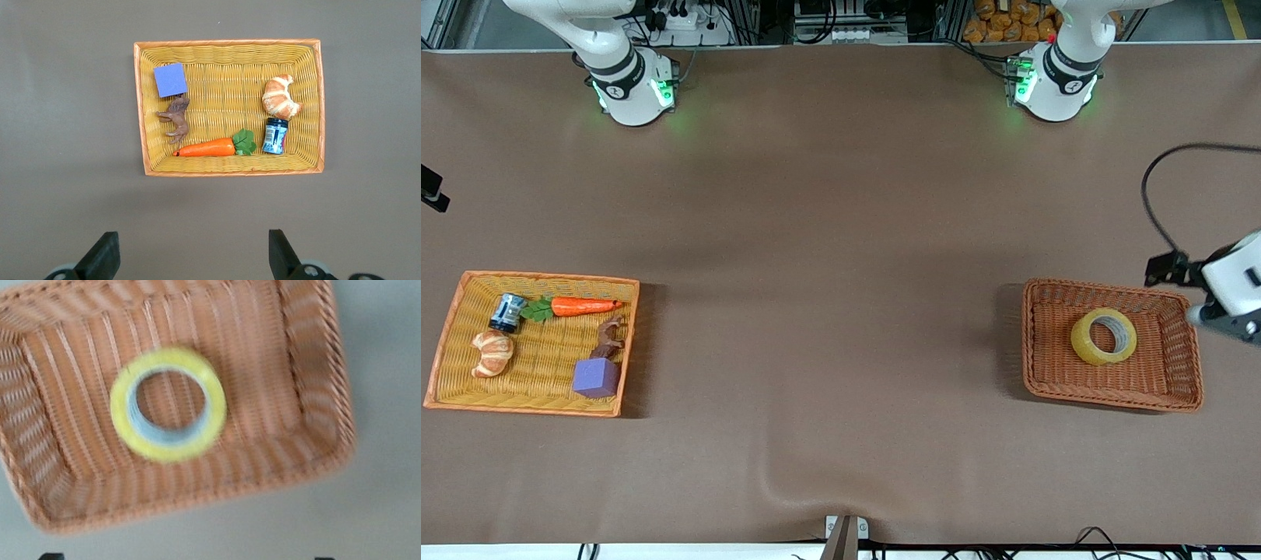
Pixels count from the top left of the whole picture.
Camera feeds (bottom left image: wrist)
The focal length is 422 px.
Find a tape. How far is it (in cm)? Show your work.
Location: (124, 413)
Opposite edges: (111, 418), (223, 393)
Size in pixels = √((223 - 111)² + (418 - 393)²) = 115 px
True size ≈ 11.3 cm
Distance = focal length × true size / size in pixels = 422 × 11.3 / 115 = 41.5 cm
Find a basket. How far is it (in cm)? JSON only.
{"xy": [301, 373], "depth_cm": 44.9}
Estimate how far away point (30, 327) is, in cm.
42.6
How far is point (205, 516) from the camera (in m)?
0.505
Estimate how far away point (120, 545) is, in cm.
51.0
